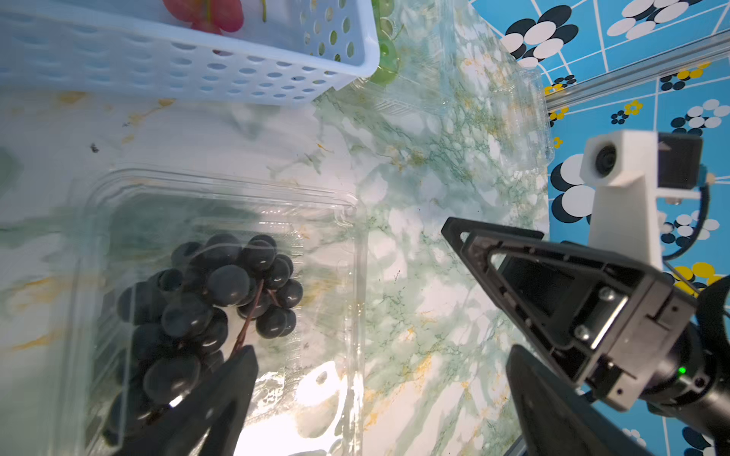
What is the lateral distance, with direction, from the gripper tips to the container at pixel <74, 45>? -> left 4.5 inches
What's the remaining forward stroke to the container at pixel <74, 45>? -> approx. 2.0 inches
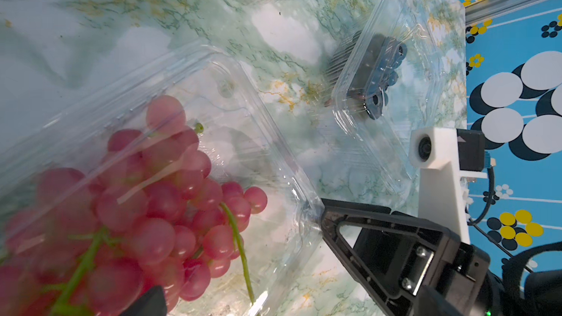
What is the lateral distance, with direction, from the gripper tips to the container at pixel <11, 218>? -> left 5.3 inches
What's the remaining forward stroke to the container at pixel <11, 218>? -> approx. 1.4 inches
